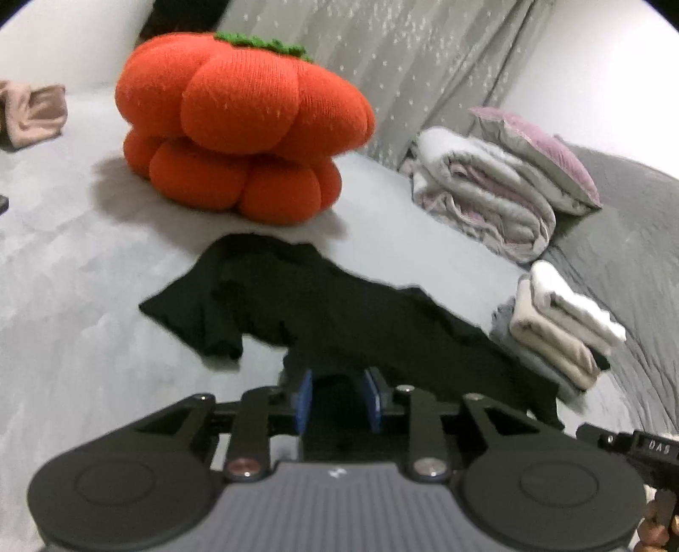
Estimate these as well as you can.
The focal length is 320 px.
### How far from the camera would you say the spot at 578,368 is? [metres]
about 0.377 m

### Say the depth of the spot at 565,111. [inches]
about 48.8 in

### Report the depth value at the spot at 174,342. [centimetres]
about 21.0 cm

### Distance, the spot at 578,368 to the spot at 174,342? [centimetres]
about 52.2 cm

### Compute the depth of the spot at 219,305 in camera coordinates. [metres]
about 0.235 m

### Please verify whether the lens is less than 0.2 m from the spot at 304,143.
no

